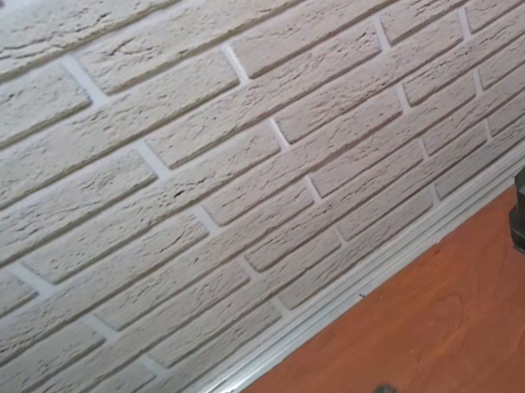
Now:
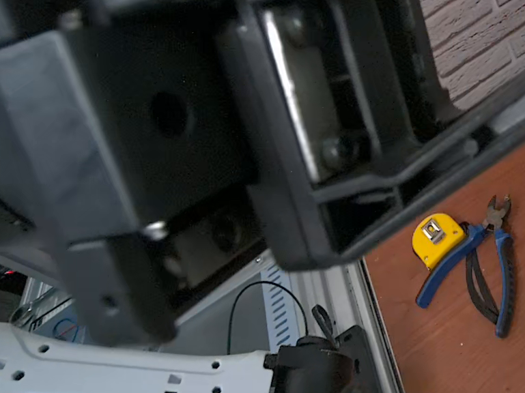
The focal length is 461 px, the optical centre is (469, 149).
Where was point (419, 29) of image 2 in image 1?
moved
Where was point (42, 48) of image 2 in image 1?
out of view
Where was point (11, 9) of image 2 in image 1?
moved
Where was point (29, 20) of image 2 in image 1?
moved
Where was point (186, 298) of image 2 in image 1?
moved
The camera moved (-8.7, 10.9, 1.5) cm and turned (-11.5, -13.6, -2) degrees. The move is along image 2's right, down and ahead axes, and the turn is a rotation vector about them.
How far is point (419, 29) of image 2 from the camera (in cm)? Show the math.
In image 1: it moved, so can't triangulate
Depth ~ 9.8 cm
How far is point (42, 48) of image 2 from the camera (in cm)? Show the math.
In image 1: out of view, so can't triangulate
Depth ~ 7.5 cm
